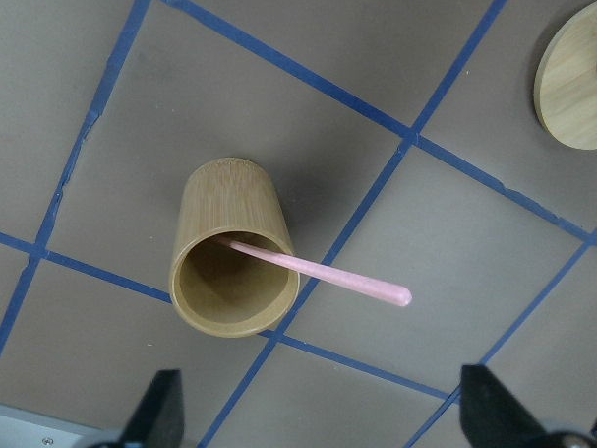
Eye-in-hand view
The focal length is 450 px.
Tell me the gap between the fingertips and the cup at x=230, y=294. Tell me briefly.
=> The cup is located 7.2in from the end effector's fingertips.
